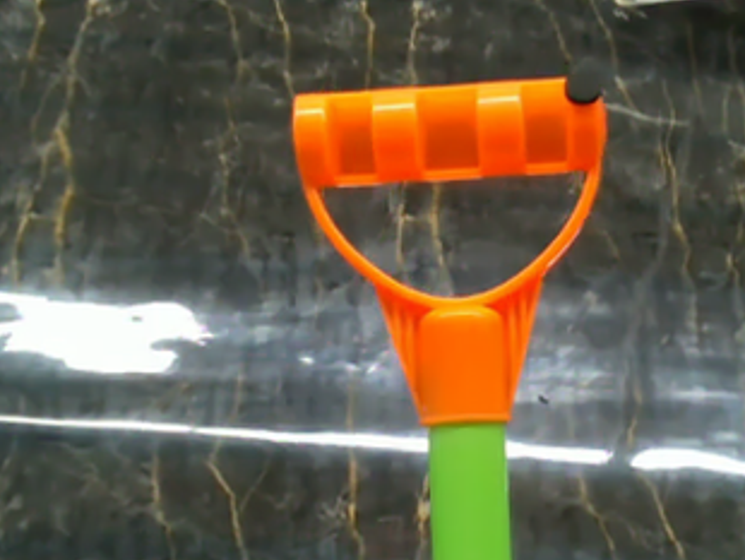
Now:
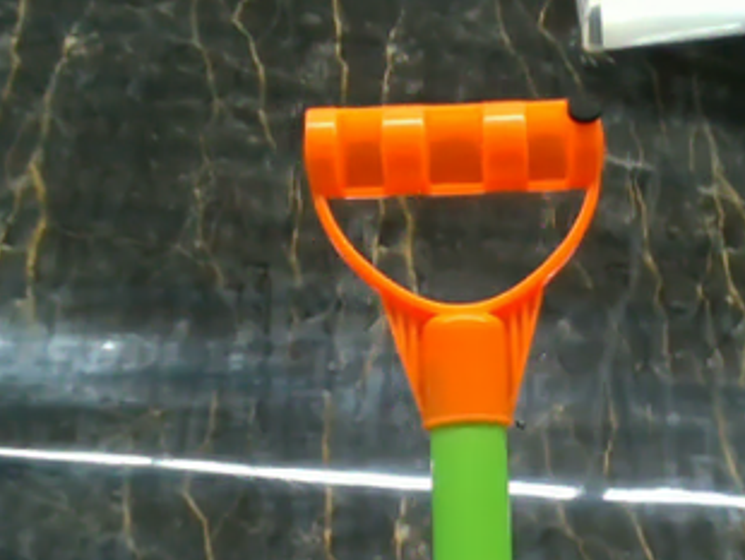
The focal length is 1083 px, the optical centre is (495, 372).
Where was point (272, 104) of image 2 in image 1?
[298, 64]
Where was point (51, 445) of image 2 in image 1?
[82, 416]
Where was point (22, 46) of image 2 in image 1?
[47, 5]
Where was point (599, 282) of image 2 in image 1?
[626, 251]
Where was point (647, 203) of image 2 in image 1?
[677, 168]
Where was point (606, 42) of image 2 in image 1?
out of view
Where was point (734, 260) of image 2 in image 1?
out of view
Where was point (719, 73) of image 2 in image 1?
out of view
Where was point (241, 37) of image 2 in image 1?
out of view
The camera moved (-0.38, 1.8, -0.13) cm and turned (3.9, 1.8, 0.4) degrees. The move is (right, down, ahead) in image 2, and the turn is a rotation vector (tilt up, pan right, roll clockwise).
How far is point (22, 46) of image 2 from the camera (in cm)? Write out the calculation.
In image 1: (47, 5)
Lens distortion: small
Without the rotation = (47, 5) rotated by (-3.9, -1.8, -0.4) degrees = (14, 84)
Shift in y = 84 - 46 = 38 px
Pixels from centre = 84 - 372 = -288 px
Depth = (focal length · move down - pixels from centre · move ahead) / shift = (1083 · 1.8 - (-288) · (-0.13)) / 38 = (1949.4 - 37.44) / 38 = 1911.96 / 38 = 50.3 cm
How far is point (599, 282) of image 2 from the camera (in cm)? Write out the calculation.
In image 1: (626, 251)
Lens distortion: small
Without the rotation = (626, 251) rotated by (-3.9, -1.8, -0.4) degrees = (590, 325)
Shift in y = 325 - 282 = 43 px
Pixels from centre = 325 - 372 = -47 px
Depth = (focal length · move down - pixels from centre · move ahead) / shift = (1083 · 1.8 - (-47) · (-0.13)) / 43 = (1949.4 - 6.11) / 43 = 1943.29 / 43 = 45.2 cm
